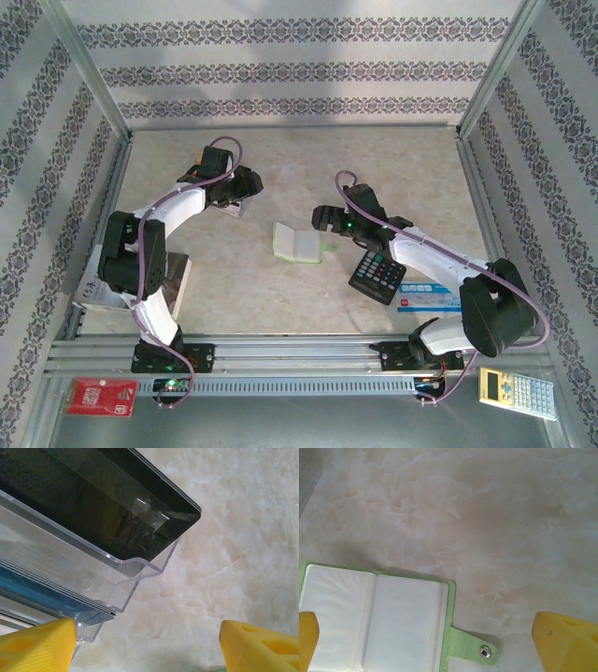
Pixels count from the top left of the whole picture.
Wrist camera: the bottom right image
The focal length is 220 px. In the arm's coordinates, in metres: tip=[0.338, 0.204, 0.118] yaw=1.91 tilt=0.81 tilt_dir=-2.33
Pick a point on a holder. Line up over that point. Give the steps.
Holder: at (374, 622)
Going straight down, the gripper lands at: (479, 609)
Offset right in the image ≈ -0.101 m
Offset up in the image ≈ -0.013 m
Image right, in the arm's axes = (cos(yaw), sin(yaw)) = (cos(1.91), sin(1.91)) = (-0.333, 0.943)
Image up, in the arm's axes = (-sin(yaw), cos(yaw)) = (-0.943, -0.333)
Move = offset right · image right + offset up · image up = -0.101 · (-0.333, 0.943) + (-0.013) · (-0.943, -0.333) = (0.046, -0.091) m
Goal = tip + move = (0.338, 0.204) + (0.046, -0.091) = (0.384, 0.113) m
Length of the move = √(0.046² + (-0.091)²) = 0.102 m
Already lined up (within 0.02 m)? 0.102 ≥ 0.02, so no
